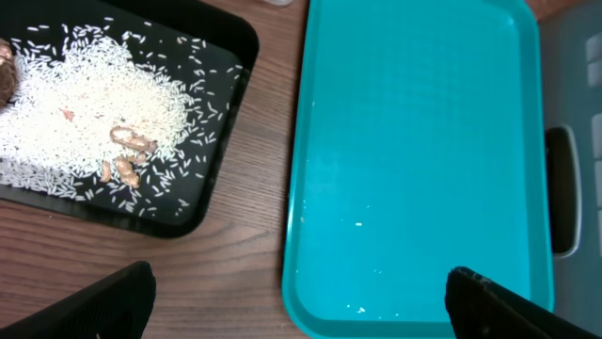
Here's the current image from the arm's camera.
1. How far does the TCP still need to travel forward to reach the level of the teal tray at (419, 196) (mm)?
203
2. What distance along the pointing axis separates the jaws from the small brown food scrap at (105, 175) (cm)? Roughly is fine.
14
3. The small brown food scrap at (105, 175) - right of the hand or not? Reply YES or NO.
NO
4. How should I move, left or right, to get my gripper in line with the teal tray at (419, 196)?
right
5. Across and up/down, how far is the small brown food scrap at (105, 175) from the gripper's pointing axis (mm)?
left: 152, down: 36
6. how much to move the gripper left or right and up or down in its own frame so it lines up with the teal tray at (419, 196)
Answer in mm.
right: 122, down: 92
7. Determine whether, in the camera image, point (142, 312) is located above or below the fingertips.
below
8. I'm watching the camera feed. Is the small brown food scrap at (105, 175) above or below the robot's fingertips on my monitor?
above
